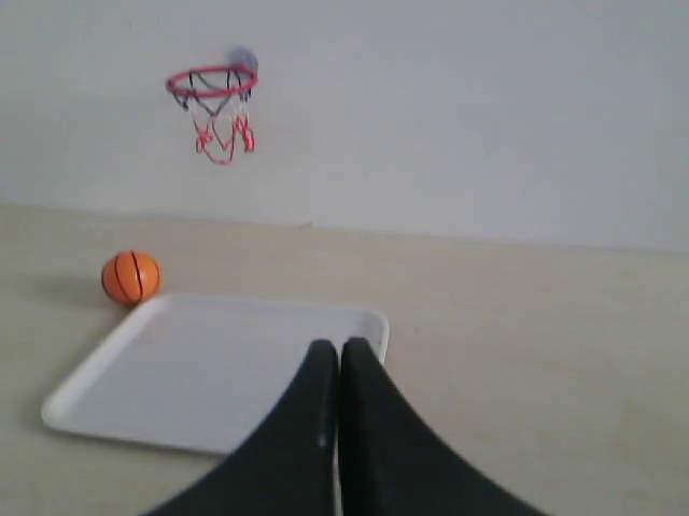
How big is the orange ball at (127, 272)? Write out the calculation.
Physical span ~ 5.5 cm
Opposite edges: (116, 255), (146, 299)
Span in the image = sqrt((146 - 116)**2 + (299 - 255)**2) = 53 px
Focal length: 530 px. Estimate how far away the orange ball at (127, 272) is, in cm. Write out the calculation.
Distance from the camera = focal length * physical span / span in the image = 530 * 5.5 / 53 = 55.0 cm
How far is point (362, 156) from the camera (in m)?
0.68
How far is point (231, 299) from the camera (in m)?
0.57
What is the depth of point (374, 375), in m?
0.10
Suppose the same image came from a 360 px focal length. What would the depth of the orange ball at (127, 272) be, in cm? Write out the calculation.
Distance from the camera = focal length * physical span / span in the image = 360 * 5.5 / 53 = 37.4 cm
